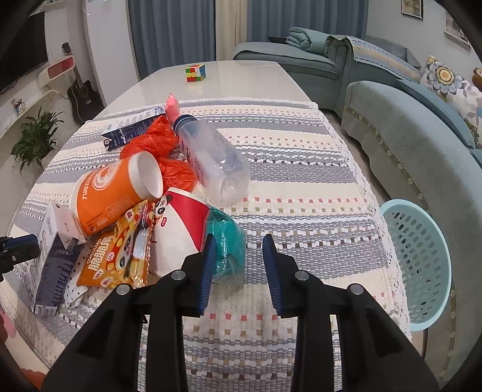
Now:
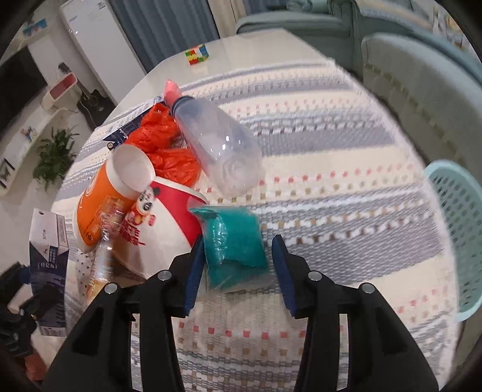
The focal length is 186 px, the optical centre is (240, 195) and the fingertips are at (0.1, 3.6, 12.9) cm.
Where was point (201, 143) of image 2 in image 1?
[202, 160]
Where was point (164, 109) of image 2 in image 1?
[166, 122]
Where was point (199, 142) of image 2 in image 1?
[201, 159]
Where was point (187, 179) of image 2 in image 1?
[185, 187]
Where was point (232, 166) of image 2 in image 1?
[226, 183]
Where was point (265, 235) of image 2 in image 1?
[246, 239]
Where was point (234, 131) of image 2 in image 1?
[229, 155]
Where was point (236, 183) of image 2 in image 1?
[227, 197]
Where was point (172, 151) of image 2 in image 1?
[171, 161]
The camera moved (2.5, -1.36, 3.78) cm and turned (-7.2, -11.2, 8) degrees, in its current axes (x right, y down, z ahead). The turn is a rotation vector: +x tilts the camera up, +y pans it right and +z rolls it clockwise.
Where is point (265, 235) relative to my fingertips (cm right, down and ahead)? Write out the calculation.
Match in image 1: (246, 239)
Lens distortion: small
Corrected for the turn = (246, 239) rotated by (7.2, 11.2, -8) degrees = (287, 212)
Disparity in y = 212 − 235 = -23 px
Pixels from centre = 212 − 195 = 17 px
Depth = (focal length × move down − pixels from centre × move ahead) / disparity = (186 × (-1.36) − 17 × 3.78) / (-23) = (-252.96 − 64.26) / (-23) = -317.22 / (-23) = 13.8 cm
Right of the camera = (x − centre x) × depth / focal length = (265 − 240) × 13.8 / 186 = 1.9 cm
Down from the camera = (y − centre y) × depth / focal length = (235 − 195) × 13.8 / 186 = 3.0 cm
From the fingertips = (right, down, depth) − fingertips = (1.9, 3.0, 13.8) − (0.1, 3.6, 12.9) = (1.8, -0.6, 0.9) cm
Would closing now pinch that exact spot? maybe
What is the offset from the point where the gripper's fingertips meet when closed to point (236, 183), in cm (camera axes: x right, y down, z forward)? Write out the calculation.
Match in image 1: (227, 197)
Lens distortion: small
Corrected for the turn = (227, 197) rotated by (7.2, 11.2, -8) degrees = (262, 173)
Disparity in x = 262 − 236 = 26 px
Pixels from centre = 262 − 240 = 22 px
Depth = (focal length × move right − pixels from centre × move ahead) / disparity = (186 × 2.5 − 22 × 3.78) / 26 = (465 − 83.16) / 26 = 381.84 / 26 = 14.7 cm
Right of the camera = (x − centre x) × depth / focal length = (236 − 240) × 14.7 / 186 = -0.3 cm
Down from the camera = (y − centre y) × depth / focal length = (183 − 195) × 14.7 / 186 = -0.9 cm
From the fingertips = (right, down, depth) − fingertips = (-0.3, -0.9, 14.7) − (0.1, 3.6, 12.9) = (-0.4, -4.5, 1.8) cm
Would closing now pinch that exact spot? no
